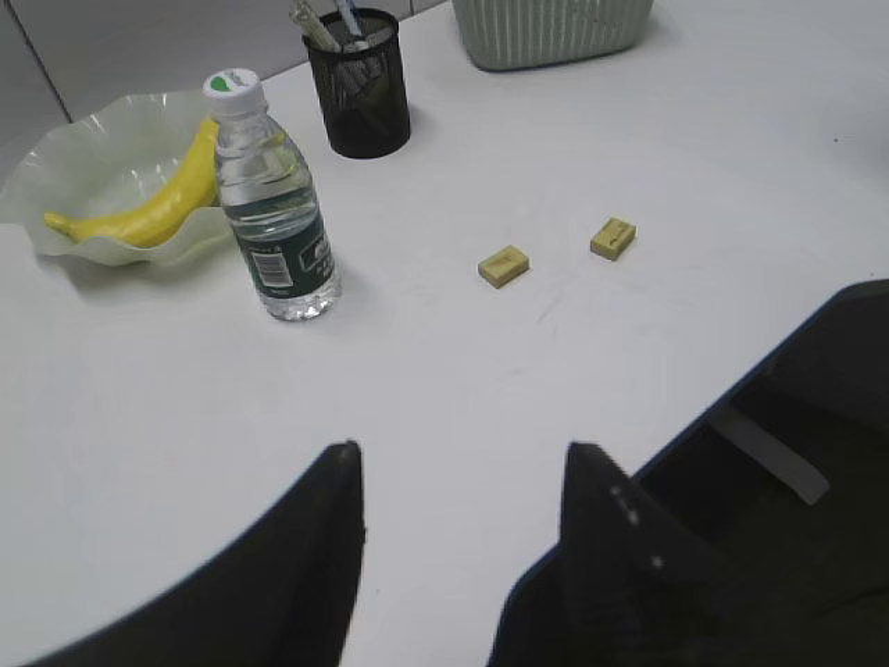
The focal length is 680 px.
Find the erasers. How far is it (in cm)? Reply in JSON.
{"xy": [504, 264], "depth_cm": 49.3}
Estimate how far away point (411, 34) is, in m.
0.779
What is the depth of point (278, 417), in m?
0.432
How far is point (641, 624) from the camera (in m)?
0.077
